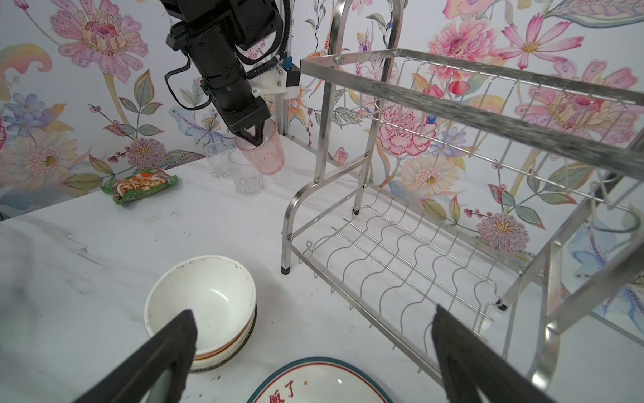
distance from pixel (141, 263) to pixel (306, 18) (inches)? About 28.3 inches
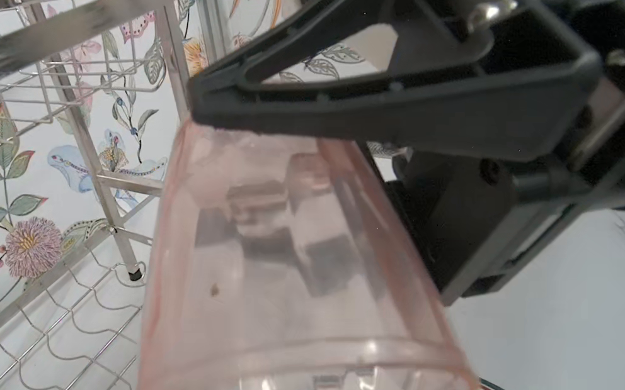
distance from pixel (146, 89) to pixel (593, 323) (inches)? About 25.5 inches
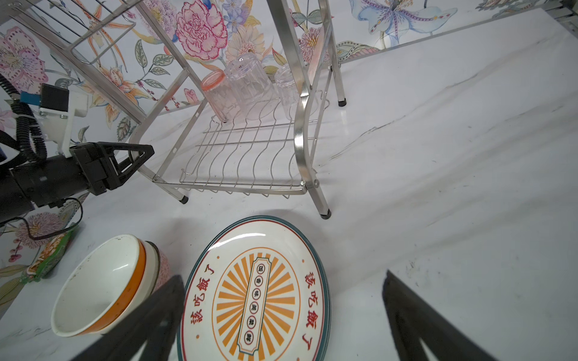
distance from pixel (372, 65) to pixel (466, 282) (inches)? About 15.9 inches
